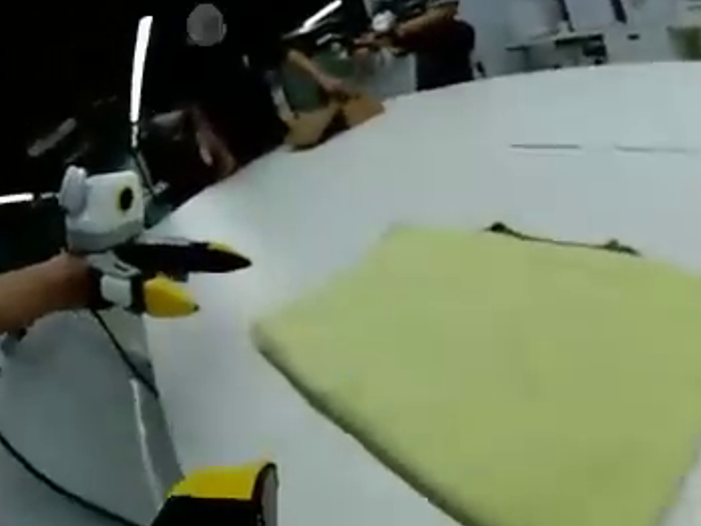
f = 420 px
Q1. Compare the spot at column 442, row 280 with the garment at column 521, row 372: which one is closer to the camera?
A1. the garment at column 521, row 372

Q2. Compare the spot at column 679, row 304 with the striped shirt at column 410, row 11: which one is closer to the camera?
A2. the spot at column 679, row 304

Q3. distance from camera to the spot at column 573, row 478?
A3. 15.6 centimetres

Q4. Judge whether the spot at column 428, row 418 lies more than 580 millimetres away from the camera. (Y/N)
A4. N

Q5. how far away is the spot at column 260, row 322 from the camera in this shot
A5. 44.5 centimetres

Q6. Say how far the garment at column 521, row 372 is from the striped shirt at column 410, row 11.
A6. 158.9 centimetres

